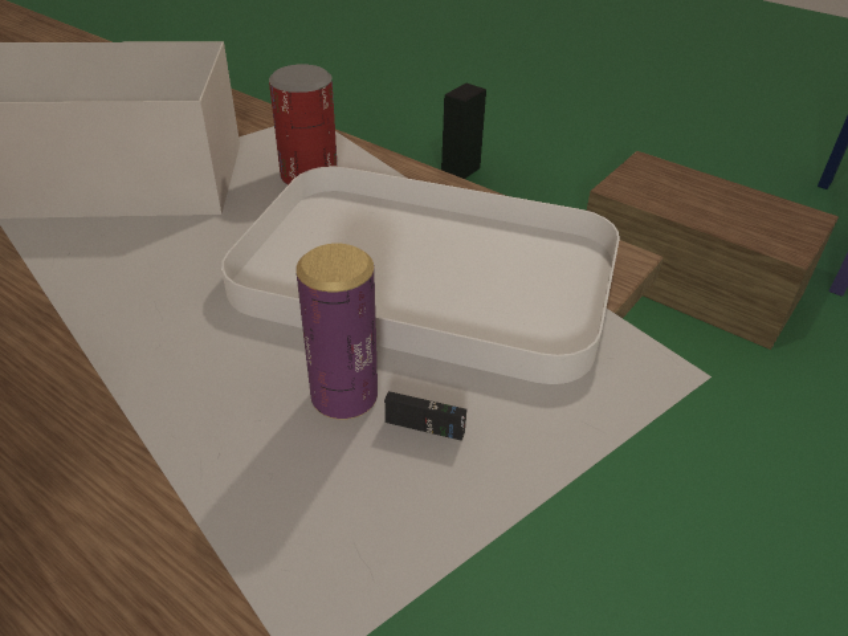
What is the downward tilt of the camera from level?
41 deg
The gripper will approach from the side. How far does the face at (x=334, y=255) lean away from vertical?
90 deg
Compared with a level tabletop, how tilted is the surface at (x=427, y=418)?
90 deg
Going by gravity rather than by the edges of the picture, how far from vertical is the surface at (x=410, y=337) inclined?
0 deg
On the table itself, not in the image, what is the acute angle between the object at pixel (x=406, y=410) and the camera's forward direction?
75 deg
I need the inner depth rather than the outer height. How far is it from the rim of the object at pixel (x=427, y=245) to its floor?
3.0 centimeters
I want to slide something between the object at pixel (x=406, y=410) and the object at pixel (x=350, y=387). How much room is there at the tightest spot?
1.3 centimeters
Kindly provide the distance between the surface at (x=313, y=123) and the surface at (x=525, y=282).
28.4 centimeters
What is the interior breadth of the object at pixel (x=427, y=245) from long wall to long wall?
22.4 centimeters
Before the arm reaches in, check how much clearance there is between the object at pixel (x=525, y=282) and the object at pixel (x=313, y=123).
0.5 centimeters
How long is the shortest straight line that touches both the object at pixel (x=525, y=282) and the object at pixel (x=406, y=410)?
7.1 centimeters
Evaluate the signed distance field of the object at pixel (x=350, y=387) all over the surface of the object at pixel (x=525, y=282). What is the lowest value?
3.9 centimeters
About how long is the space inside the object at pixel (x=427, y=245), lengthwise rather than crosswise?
34.1 centimeters
